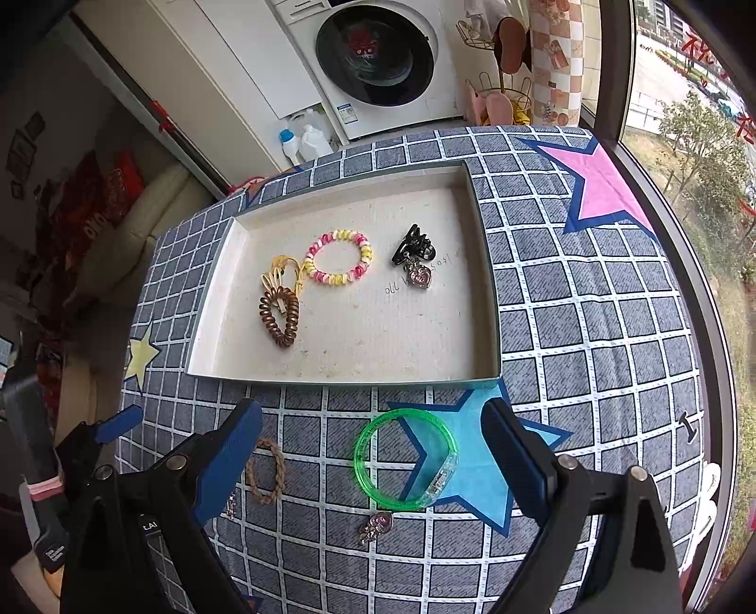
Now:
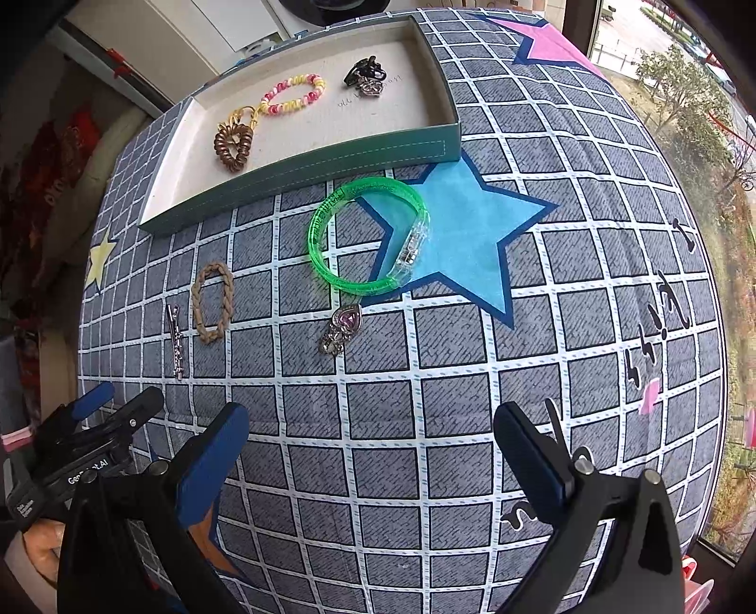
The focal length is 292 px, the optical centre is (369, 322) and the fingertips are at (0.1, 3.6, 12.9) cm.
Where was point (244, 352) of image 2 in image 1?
[294, 519]
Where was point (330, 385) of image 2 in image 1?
[364, 558]
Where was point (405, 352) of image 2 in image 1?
[422, 547]
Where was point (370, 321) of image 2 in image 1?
[399, 523]
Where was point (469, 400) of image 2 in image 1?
[463, 579]
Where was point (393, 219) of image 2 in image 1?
[428, 445]
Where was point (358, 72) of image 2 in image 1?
[407, 252]
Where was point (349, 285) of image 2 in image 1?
[386, 499]
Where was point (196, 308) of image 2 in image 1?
[249, 472]
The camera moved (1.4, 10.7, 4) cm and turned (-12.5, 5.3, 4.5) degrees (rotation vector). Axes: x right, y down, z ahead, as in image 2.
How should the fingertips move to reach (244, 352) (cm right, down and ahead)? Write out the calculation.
In image 1: (294, 519)
Lens distortion: too large to triangulate
Depth ~ 18.9 cm
Right of the camera ~ -8.7 cm
Down from the camera ~ 2.1 cm
From the fingertips = (right, down, depth) - fingertips = (-8.7, 2.1, 18.9) - (0.1, 3.6, 12.9) = (-8.8, -1.5, 6.0) cm
If I closed now, would that point be between the fingertips? no
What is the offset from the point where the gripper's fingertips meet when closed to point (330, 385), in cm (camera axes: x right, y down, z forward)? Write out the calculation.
In image 1: (364, 558)
Lens distortion: too large to triangulate
Depth ~ 16.9 cm
Right of the camera = (x - centre x) * depth / focal length = (330 - 369) * 16.9 / 292 = -2.3 cm
Down from the camera = (y - centre y) * depth / focal length = (385 - 322) * 16.9 / 292 = 3.6 cm
From the fingertips = (right, down, depth) - fingertips = (-2.3, 3.6, 16.9) - (0.1, 3.6, 12.9) = (-2.4, 0.0, 4.0) cm
If I closed now, would that point be between the fingertips? no
